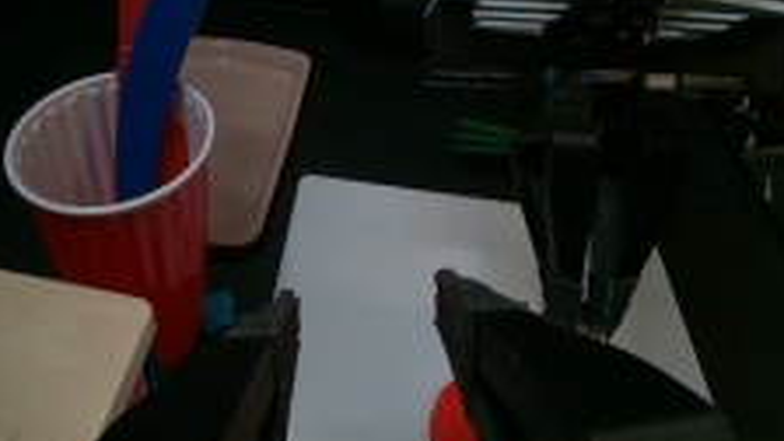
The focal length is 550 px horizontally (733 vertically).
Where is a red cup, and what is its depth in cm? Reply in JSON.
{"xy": [61, 155], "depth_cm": 28.5}
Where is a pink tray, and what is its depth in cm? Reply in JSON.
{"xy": [257, 89], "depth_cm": 49.2}
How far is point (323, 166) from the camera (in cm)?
43.5
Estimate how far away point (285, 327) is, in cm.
12.6
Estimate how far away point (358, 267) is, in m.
0.370
